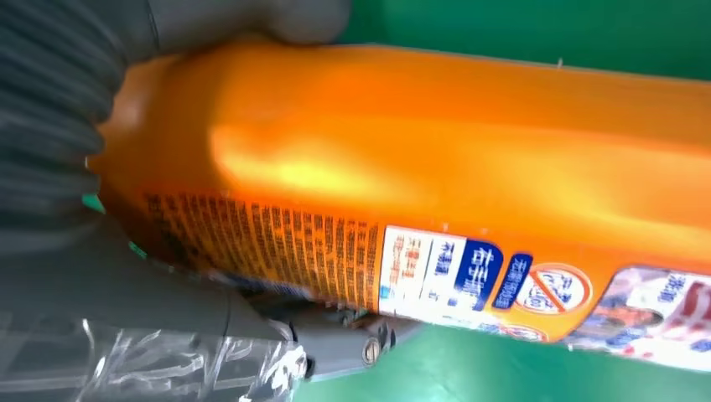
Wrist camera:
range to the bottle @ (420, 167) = 8 cm
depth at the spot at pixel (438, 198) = 8 cm
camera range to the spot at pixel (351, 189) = 8 cm
